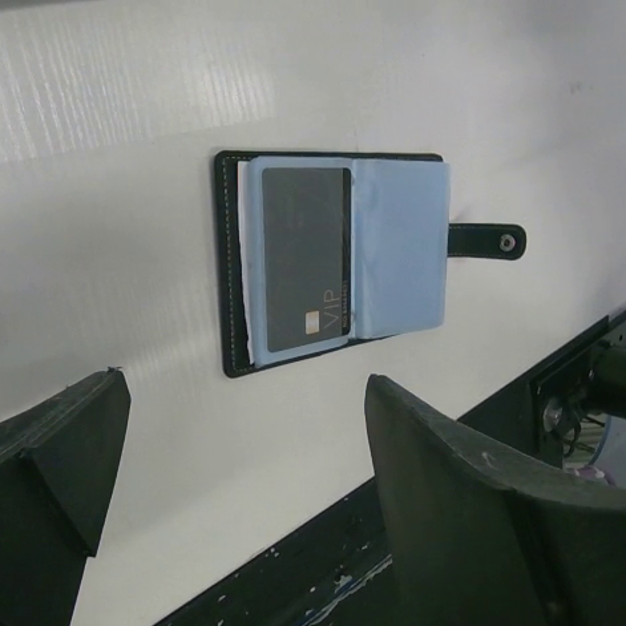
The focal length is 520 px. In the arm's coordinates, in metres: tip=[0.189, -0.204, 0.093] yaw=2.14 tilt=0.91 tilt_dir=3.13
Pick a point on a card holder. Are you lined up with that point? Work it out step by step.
Card holder: pixel (332, 239)
Spot straight below the gripper: (134, 333)
Error right in the image ≈ 0.101 m
Error up in the image ≈ 0.039 m
Image right, in the arm's axes = (cos(yaw), sin(yaw)) = (cos(2.14), sin(2.14)) = (-0.539, 0.842)
Image up, in the arm's axes = (-sin(yaw), cos(yaw)) = (-0.842, -0.539)
Move = error right × image right + error up × image up = 0.101 × (-0.539, 0.842) + 0.039 × (-0.842, -0.539) = (-0.087, 0.064) m
Target = tip + move = (0.189, -0.204) + (-0.087, 0.064) = (0.102, -0.140) m
Length of the move = √((-0.087)² + 0.064²) = 0.108 m
Lined up (within 0.02 m)? 0.108 ≥ 0.02, so no
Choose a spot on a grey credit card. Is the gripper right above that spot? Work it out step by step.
Grey credit card: pixel (306, 200)
Spot straight below the gripper: (134, 333)
Error right in the image ≈ 0.084 m
Error up in the image ≈ 0.058 m
Image right, in the arm's axes = (cos(yaw), sin(yaw)) = (cos(2.14), sin(2.14)) = (-0.539, 0.842)
Image up, in the arm's axes = (-sin(yaw), cos(yaw)) = (-0.842, -0.539)
Move = error right × image right + error up × image up = 0.084 × (-0.539, 0.842) + 0.058 × (-0.842, -0.539) = (-0.094, 0.039) m
Target = tip + move = (0.189, -0.204) + (-0.094, 0.039) = (0.095, -0.165) m
Length of the move = √((-0.094)² + 0.039²) = 0.102 m
Lined up (within 0.02 m)? 0.102 ≥ 0.02, so no
